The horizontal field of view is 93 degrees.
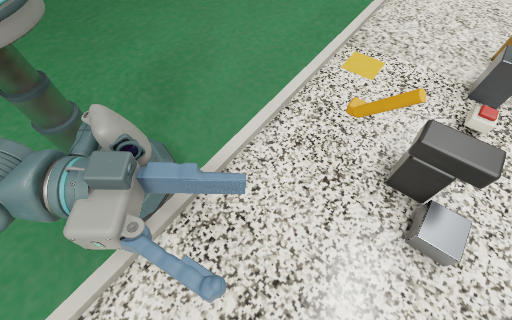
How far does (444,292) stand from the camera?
0.286m

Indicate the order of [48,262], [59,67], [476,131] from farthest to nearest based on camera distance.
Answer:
[59,67] → [48,262] → [476,131]

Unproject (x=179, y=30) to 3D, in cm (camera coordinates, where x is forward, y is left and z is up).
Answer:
(215.0, 67.0, 113.4)

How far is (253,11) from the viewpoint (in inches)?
91.01

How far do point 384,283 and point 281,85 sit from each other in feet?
5.257

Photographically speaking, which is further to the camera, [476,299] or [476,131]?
[476,131]

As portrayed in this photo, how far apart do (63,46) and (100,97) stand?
804 mm

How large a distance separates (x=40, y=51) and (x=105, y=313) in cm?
257.4

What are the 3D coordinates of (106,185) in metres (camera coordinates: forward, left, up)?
(0.224, 0.136, -0.023)

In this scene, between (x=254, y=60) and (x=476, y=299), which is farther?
(x=254, y=60)

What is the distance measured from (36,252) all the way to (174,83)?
1243mm

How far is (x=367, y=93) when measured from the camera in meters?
0.469

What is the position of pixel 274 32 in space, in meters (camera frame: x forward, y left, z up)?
(2.114, -0.159, 1.097)

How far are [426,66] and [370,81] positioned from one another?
0.135 meters

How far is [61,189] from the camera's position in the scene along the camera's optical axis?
8.88 inches

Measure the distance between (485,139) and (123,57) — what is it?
2242 millimetres

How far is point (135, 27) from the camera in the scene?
218.5 centimetres

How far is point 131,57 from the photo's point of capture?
194.6cm

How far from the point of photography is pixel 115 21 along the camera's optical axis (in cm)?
224.5

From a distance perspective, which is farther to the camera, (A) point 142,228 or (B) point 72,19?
(B) point 72,19

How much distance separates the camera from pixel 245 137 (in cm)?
39.6

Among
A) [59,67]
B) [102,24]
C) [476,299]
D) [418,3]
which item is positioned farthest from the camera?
[102,24]

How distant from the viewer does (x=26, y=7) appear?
531 millimetres
